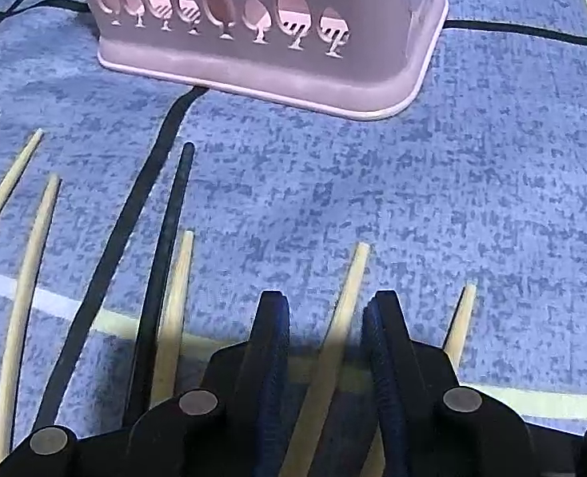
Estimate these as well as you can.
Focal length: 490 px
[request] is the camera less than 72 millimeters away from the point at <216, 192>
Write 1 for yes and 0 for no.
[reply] 0
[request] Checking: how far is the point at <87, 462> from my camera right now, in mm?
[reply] 69 millimeters
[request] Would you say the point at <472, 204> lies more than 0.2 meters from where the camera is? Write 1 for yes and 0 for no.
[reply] 0
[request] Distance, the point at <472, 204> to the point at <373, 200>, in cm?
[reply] 3.0 centimeters
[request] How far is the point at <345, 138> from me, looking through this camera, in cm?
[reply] 16.0 centimeters
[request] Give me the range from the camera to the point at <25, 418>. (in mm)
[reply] 123 millimeters
